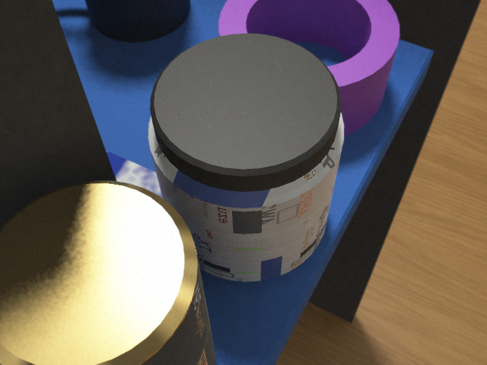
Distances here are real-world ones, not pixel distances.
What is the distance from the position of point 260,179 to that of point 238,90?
0.147ft

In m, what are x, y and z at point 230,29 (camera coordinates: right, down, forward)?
(-0.008, -0.093, 0.341)

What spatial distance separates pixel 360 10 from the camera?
0.355m

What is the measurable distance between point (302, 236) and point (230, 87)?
0.261 ft

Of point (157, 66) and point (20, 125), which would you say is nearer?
point (20, 125)

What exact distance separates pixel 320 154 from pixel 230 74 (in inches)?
2.16

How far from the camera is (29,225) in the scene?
19.3 cm

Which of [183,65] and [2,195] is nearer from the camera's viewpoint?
[2,195]

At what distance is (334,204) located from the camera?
0.325 meters

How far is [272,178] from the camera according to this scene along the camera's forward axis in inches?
8.80

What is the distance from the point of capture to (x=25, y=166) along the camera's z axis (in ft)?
0.677

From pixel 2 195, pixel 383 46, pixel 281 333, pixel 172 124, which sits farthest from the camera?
pixel 383 46

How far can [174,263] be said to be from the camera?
184 mm

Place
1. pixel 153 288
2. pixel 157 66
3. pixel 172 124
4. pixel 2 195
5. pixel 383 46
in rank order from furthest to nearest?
1. pixel 157 66
2. pixel 383 46
3. pixel 172 124
4. pixel 2 195
5. pixel 153 288

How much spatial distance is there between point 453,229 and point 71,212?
1174 mm

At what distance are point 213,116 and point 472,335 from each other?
104.3 centimetres

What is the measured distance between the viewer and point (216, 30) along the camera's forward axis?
0.411 meters

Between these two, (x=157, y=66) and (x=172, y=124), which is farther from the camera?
(x=157, y=66)

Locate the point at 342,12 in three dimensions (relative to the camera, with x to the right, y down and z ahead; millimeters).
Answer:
(65, -112, 371)

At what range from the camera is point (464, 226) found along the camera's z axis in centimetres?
124.8

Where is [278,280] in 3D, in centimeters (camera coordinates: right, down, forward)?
(1.8, 5.2, 29.9)

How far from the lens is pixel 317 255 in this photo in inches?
12.10

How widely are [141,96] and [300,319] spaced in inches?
33.34
